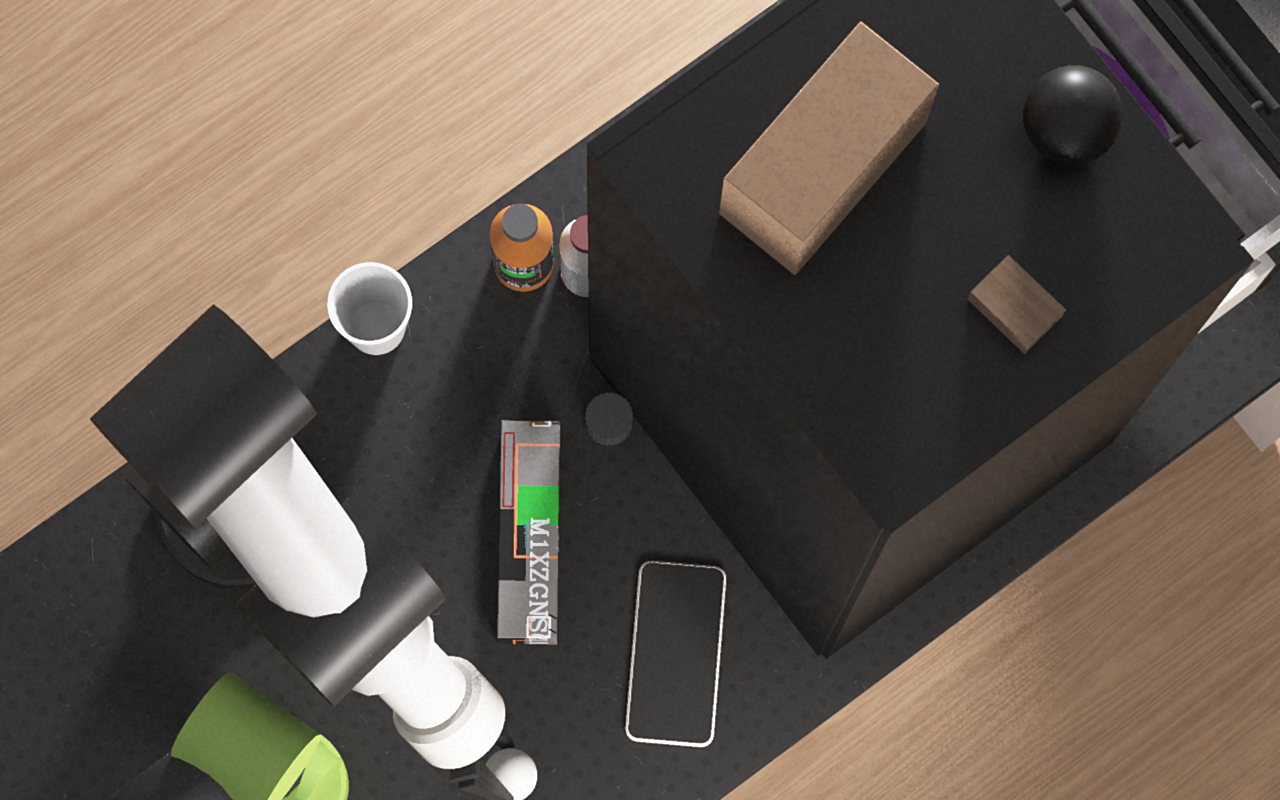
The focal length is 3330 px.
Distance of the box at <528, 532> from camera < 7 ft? no
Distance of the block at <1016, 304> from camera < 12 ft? yes
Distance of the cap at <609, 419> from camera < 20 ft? yes
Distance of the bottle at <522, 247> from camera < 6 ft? no
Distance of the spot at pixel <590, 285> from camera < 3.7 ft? no
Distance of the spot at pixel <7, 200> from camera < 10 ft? no
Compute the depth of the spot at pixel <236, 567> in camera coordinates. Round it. approx. 9 ft
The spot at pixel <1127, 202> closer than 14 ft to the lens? yes
